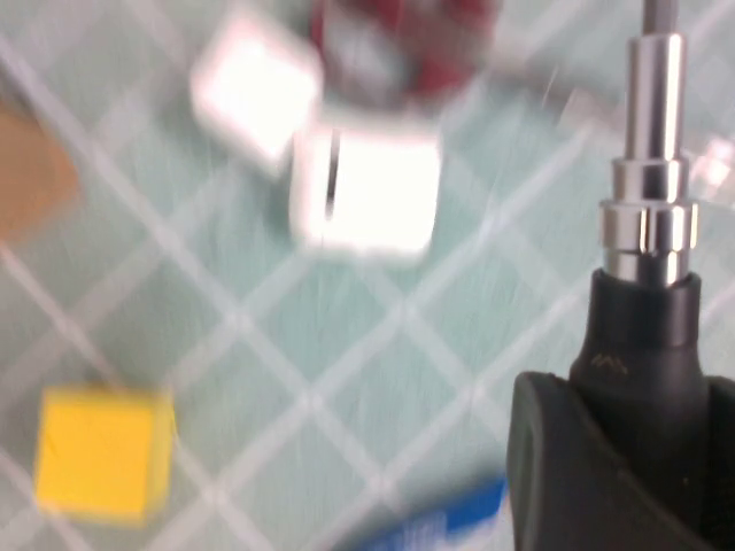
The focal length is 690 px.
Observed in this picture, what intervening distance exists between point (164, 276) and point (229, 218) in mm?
33

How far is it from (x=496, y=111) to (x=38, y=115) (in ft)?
0.56

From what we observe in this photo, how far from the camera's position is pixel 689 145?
26.8 cm

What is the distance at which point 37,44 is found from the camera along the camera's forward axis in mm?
263

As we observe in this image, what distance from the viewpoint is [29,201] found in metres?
0.26

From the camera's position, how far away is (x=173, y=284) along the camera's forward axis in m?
0.27

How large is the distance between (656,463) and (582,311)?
174 millimetres

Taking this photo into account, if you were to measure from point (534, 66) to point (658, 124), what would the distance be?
172mm

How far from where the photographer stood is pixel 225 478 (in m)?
0.26

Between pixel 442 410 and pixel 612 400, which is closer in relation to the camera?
pixel 612 400

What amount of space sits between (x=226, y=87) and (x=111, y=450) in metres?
0.13

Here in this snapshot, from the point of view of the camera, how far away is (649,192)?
0.10m

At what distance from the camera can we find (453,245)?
0.877 feet

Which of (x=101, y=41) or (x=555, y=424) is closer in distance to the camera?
(x=555, y=424)

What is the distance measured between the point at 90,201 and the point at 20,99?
0.04 m

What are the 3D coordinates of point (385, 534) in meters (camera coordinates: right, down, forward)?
(0.008, 0.092, 0.264)

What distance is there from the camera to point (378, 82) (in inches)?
10.39

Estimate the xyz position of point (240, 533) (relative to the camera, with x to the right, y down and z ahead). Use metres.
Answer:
(-0.046, 0.091, 0.263)

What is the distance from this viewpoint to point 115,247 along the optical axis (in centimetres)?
26.5

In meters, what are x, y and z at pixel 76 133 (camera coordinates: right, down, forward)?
(-0.108, -0.059, 0.265)
